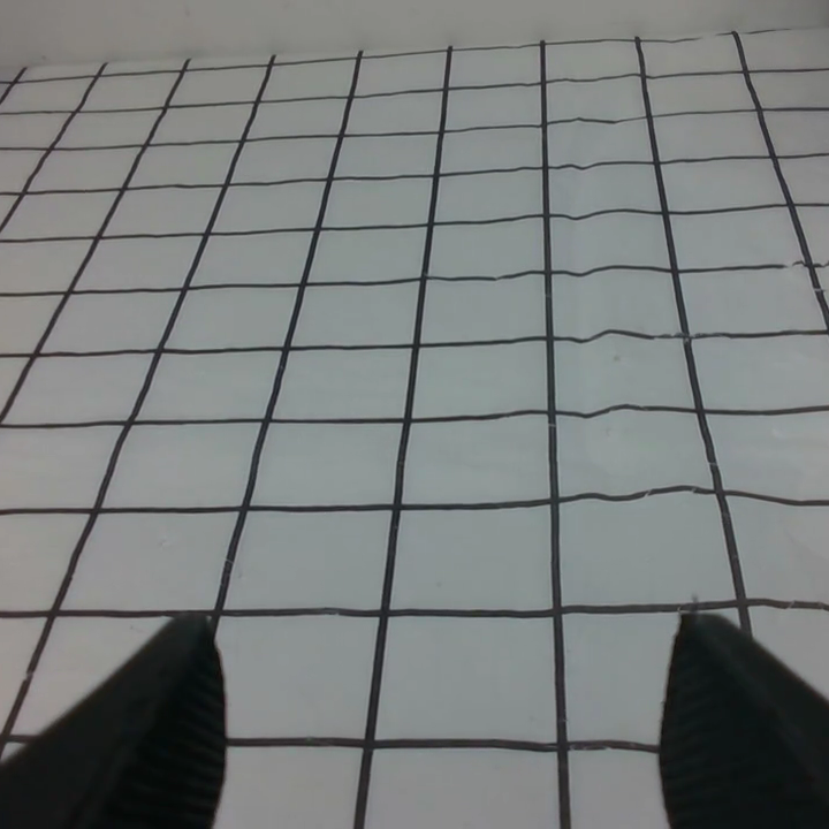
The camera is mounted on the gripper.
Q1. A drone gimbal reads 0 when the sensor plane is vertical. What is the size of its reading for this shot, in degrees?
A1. 42 deg

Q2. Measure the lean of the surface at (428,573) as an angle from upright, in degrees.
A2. 90 deg

